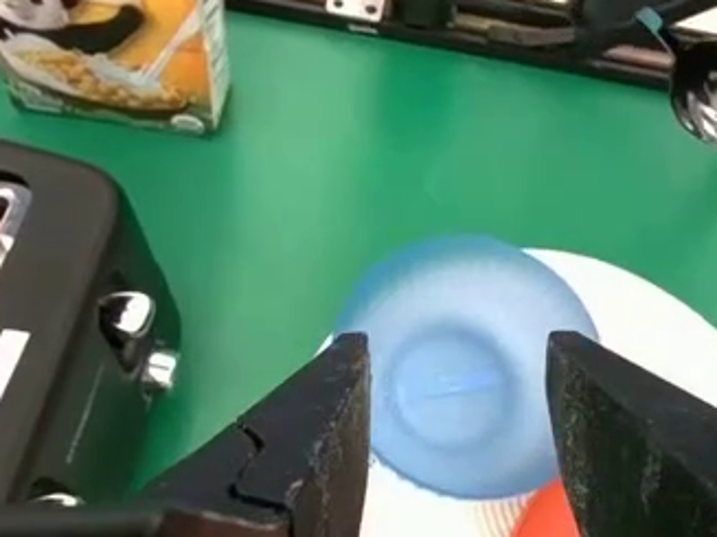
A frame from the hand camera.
Depth of the spot at pixel (x=511, y=410) from the viewer? Don't use digits.
forty-seven centimetres
What's the 3D distance the spot at pixel (x=183, y=264) to the spot at pixel (x=169, y=126)? Don't use digits.
twelve centimetres
Can you estimate how far the spot at pixel (x=47, y=261) is from the spot at pixel (x=511, y=410)? Don't use digits.
thirty centimetres
Tell me if the spot at pixel (x=119, y=209) is beyond 22 centimetres from the camera. (Y/N)
Y
dist the spot at pixel (x=119, y=209) to the spot at pixel (x=321, y=461)? Don't use digits.
thirty-two centimetres
From this vantage point, how far off is the spot at pixel (x=321, y=461)? Don't use digits.
seven centimetres
Quick one: depth of the spot at pixel (x=183, y=264)? Don't use digits.
fifty-three centimetres
